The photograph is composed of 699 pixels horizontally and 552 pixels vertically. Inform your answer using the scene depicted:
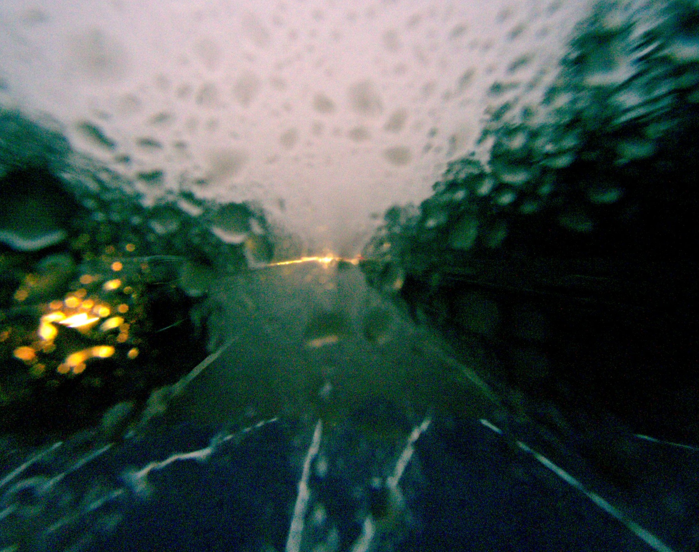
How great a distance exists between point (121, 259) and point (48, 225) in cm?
2990

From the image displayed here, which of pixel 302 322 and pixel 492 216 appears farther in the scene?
pixel 492 216

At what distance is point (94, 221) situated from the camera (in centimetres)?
3453

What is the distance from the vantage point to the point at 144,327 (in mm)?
4742

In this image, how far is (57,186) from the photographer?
36.6 metres

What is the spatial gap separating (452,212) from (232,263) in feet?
149

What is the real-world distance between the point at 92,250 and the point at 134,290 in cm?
3794

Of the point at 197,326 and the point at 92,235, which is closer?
the point at 197,326

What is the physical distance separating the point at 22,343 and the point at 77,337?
0.68 meters

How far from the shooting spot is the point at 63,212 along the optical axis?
113ft

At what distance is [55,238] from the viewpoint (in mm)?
38291

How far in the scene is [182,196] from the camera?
43322 mm

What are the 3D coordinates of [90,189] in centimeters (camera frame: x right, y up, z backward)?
(-3039, 1011, -3411)

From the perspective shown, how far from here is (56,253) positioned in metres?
38.3

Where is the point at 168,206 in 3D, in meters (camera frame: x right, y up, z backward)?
(-26.93, 10.26, -44.39)

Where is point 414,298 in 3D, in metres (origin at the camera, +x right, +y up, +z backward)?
(2.16, -0.73, -10.93)

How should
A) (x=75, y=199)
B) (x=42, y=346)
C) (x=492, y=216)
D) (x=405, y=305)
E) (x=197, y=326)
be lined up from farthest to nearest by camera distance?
(x=492, y=216)
(x=75, y=199)
(x=405, y=305)
(x=197, y=326)
(x=42, y=346)

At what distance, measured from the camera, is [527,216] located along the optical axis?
1836 inches

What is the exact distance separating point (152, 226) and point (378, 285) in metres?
18.6

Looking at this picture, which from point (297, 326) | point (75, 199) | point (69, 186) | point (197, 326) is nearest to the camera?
point (197, 326)

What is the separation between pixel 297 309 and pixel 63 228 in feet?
122

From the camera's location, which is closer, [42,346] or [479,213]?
[42,346]

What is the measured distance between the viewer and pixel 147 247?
23.0 m
